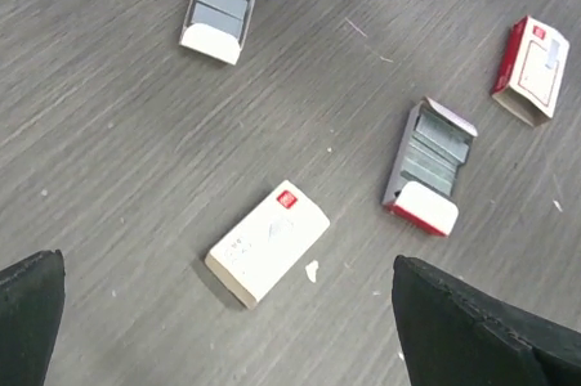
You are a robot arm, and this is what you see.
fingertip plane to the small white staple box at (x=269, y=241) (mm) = 65
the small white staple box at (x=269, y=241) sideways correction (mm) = right by 18
